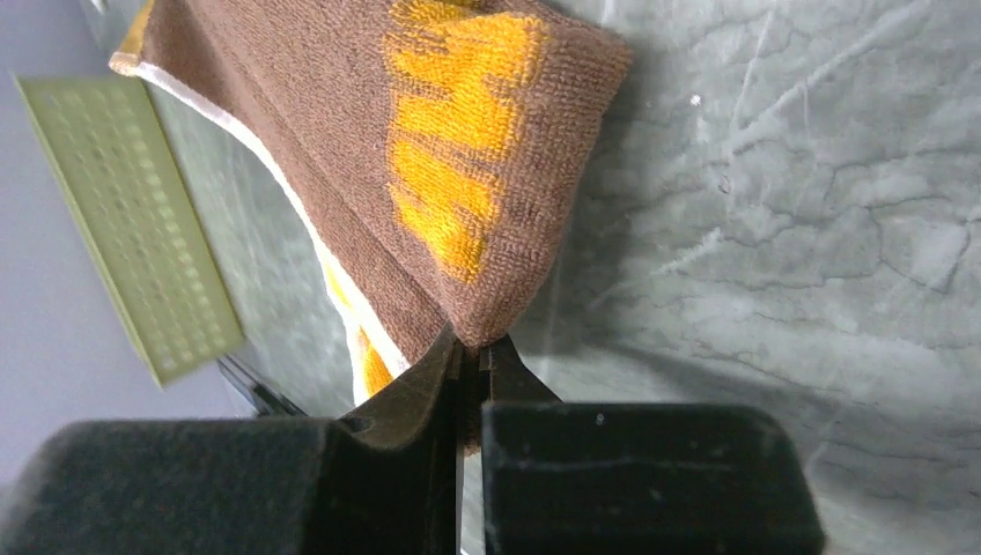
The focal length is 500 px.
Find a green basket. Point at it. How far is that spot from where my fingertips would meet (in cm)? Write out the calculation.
Where the fingertips would meet: at (480, 338), depth ≈ 14.9 cm
Green basket: at (96, 126), depth ≈ 42.0 cm
Ahead = object depth − fingertip depth = 42.0 − 14.9 = 27.1 cm
Right of the fingertips ≈ -33.6 cm
Down from the fingertips ≈ -14.5 cm
Distance = √(ahead² + right² + down²) = √(27.1² + (-33.6)² + (-14.5)²) = 45.5 cm
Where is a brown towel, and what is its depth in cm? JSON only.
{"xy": [413, 106], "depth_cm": 12.7}
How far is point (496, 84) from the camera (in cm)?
10.6
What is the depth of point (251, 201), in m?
0.338
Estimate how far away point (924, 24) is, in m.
0.073
